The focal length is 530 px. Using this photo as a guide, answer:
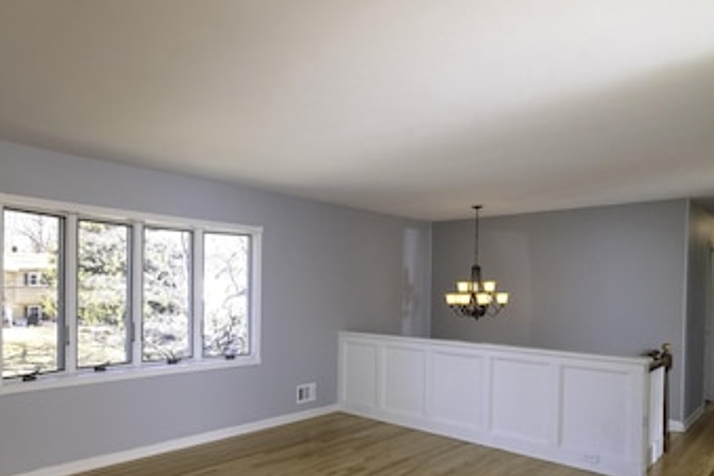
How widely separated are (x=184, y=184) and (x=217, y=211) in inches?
18.0

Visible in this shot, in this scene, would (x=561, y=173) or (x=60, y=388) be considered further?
(x=561, y=173)

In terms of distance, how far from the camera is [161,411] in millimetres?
4378

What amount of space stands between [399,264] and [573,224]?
7.14ft

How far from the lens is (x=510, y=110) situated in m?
3.40

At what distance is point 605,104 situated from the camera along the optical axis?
3359 mm

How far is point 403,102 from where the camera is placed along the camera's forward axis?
3.17 meters

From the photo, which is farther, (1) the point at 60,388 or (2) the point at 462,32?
(1) the point at 60,388

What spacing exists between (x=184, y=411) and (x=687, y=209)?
18.7 ft

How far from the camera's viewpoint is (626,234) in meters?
6.91

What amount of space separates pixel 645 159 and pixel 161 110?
12.1 feet

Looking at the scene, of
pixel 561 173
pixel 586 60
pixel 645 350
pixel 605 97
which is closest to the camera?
pixel 586 60

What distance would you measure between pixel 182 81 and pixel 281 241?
3209mm

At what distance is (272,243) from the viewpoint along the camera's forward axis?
568 cm

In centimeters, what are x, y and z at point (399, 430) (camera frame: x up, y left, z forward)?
(-206, -40, 561)

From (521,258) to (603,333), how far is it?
137 centimetres

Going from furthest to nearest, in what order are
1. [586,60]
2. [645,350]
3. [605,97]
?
[645,350] > [605,97] > [586,60]

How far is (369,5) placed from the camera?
2115mm

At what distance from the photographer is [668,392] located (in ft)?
20.3

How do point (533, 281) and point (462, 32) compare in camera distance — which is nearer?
point (462, 32)

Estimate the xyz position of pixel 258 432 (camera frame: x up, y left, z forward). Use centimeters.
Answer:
(-201, 104, 519)

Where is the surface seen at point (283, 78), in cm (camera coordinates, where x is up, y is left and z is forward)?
(78, 40, 274)

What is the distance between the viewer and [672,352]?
21.1ft
